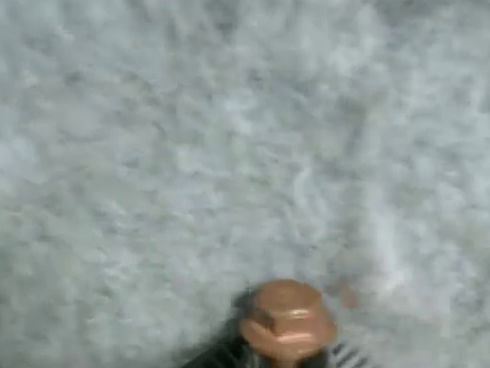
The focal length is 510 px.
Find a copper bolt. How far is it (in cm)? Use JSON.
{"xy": [288, 320], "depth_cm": 11.0}
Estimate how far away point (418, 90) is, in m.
0.10
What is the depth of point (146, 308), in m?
0.12
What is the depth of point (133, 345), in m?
0.13
